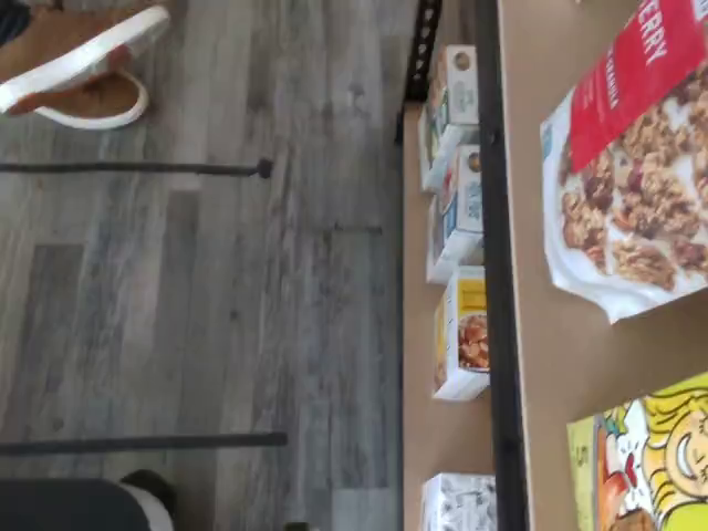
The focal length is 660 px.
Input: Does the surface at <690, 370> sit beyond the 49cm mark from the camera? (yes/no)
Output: No.
